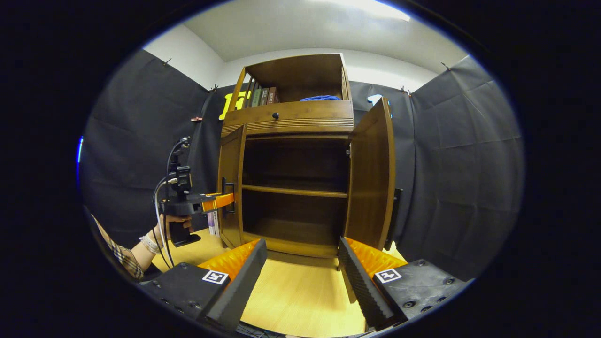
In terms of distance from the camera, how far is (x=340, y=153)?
2.819 ft

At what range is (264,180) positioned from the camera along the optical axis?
3.015ft

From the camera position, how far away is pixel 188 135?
3.154 ft

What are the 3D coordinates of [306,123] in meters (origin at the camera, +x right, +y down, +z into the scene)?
(0.020, -0.200, 0.517)

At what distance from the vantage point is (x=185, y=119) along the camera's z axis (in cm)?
90.0

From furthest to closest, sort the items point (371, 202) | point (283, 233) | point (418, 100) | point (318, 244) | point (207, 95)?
point (207, 95) > point (418, 100) > point (283, 233) > point (318, 244) > point (371, 202)

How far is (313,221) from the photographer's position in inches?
34.71

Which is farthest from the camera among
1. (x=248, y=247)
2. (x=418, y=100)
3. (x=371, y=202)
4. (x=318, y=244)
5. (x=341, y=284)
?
(x=418, y=100)

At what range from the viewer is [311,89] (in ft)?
2.98

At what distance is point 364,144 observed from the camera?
0.33m

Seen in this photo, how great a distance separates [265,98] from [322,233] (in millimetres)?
969

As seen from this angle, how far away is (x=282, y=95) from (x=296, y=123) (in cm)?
60.3

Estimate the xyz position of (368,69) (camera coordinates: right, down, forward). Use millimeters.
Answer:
(691, -1202, 1080)

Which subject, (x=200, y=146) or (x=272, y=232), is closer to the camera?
(x=272, y=232)

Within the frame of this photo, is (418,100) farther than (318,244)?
Yes

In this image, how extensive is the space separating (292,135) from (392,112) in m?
0.99

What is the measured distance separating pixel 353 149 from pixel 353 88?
3.249 ft

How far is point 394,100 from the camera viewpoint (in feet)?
3.24

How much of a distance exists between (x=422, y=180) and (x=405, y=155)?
0.25 meters

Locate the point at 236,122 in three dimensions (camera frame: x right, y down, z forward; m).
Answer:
(-0.286, -0.252, 0.588)

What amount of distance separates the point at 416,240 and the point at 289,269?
3.190 ft

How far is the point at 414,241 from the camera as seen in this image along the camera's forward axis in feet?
2.64

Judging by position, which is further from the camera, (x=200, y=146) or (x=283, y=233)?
(x=200, y=146)
